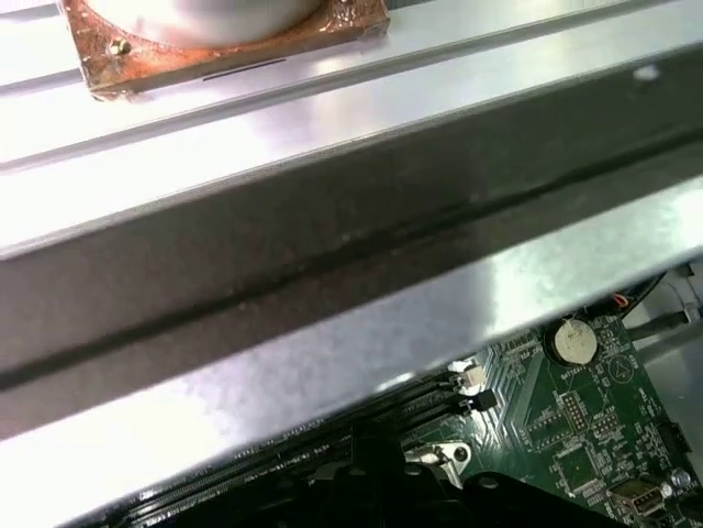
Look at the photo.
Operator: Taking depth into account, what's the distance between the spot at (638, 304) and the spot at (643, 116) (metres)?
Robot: About 0.221 m
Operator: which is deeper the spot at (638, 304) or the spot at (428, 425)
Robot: The spot at (638, 304)
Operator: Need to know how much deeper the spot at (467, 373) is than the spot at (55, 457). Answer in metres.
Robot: About 0.139 m
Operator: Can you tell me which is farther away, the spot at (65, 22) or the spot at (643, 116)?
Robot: The spot at (65, 22)
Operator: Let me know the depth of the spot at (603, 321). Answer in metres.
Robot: About 0.198 m
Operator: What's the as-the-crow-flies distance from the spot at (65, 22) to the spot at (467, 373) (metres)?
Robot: About 0.246 m
